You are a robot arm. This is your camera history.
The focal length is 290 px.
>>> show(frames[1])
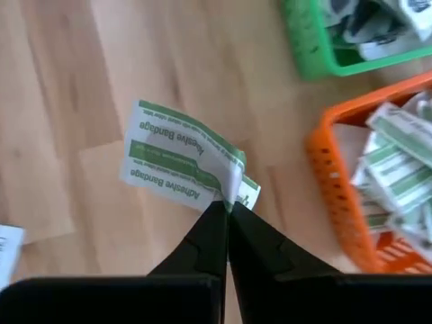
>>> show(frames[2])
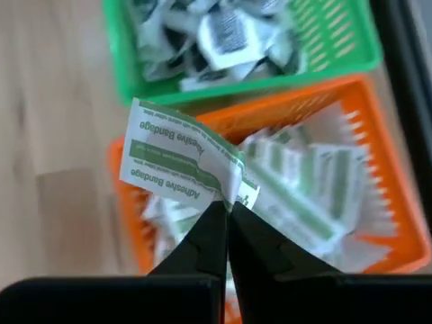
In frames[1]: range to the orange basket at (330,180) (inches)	6.8
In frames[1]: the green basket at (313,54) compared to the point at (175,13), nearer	green basket at (313,54)
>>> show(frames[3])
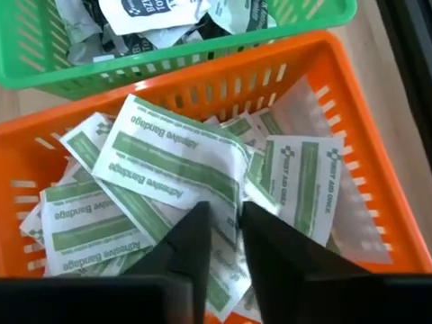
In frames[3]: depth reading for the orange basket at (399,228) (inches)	4.4
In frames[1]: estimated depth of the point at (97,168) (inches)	7.2
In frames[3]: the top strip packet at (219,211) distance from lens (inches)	4.2
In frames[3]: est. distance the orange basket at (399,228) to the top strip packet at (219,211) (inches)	2.7
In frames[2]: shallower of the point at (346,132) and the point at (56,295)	point at (56,295)
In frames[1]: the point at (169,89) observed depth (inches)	7.5
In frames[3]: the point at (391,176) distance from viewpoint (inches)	4.4
